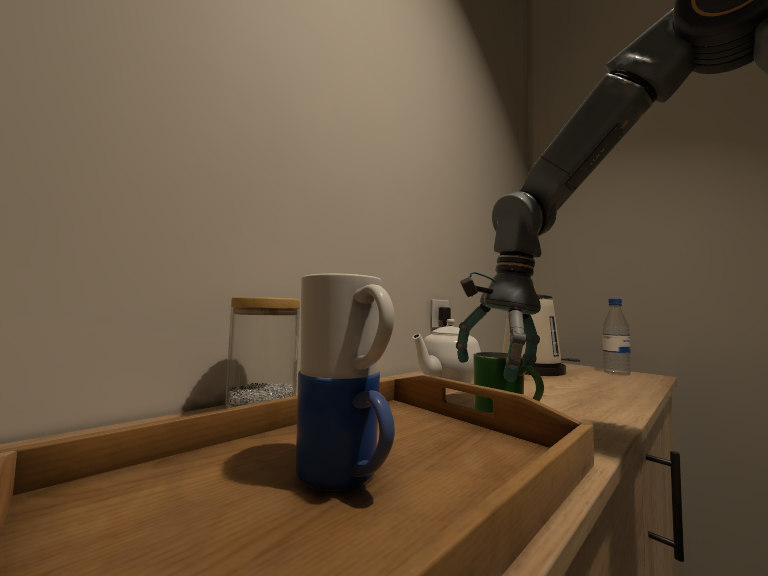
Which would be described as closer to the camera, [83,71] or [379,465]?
[379,465]

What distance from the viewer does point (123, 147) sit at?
1.504 ft

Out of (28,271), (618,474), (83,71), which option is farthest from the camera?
(83,71)

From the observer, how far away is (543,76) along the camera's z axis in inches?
57.53

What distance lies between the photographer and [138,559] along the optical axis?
195 mm

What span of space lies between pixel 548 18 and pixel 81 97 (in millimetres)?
1841

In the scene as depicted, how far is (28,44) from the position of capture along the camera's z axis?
39.7 centimetres

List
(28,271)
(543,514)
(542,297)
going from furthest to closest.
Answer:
(542,297) > (28,271) > (543,514)

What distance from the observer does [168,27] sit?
1.648 ft

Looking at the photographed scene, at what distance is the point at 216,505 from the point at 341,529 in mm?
104

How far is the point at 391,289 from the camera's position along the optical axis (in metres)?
0.828

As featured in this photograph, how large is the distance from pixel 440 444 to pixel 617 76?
525 mm

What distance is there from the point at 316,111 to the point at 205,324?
0.494m

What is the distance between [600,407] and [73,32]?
39.10 inches

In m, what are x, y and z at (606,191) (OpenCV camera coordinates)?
(0.877, -0.380, 1.253)

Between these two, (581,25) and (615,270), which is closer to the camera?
(615,270)

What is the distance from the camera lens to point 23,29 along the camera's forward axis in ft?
1.295

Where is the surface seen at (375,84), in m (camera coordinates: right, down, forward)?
(-0.022, -0.521, 0.814)

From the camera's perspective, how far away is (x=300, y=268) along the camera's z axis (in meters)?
0.648

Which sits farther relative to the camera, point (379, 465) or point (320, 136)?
point (320, 136)

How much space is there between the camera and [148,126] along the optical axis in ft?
1.574

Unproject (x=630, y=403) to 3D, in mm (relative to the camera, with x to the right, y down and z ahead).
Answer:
(470, 220, 606)

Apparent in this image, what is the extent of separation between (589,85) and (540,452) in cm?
156.2
